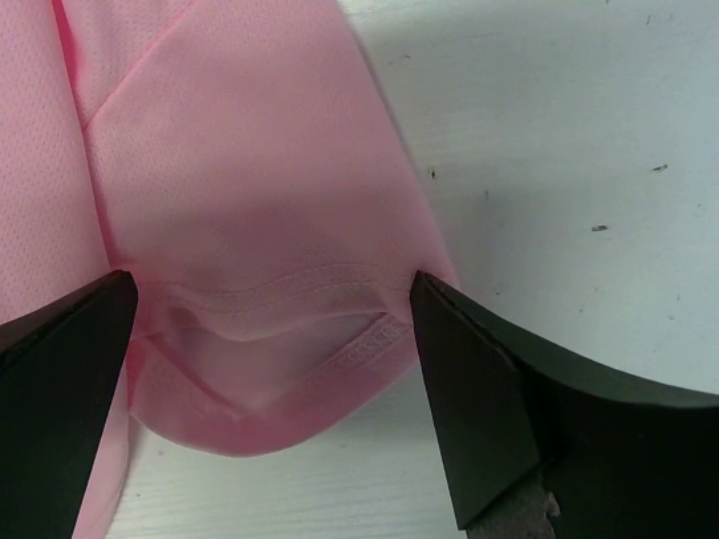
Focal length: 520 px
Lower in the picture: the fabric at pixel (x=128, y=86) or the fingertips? The fingertips.
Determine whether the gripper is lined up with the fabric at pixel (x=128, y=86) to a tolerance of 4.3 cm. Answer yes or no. No.
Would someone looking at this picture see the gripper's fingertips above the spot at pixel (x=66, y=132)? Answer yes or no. No.
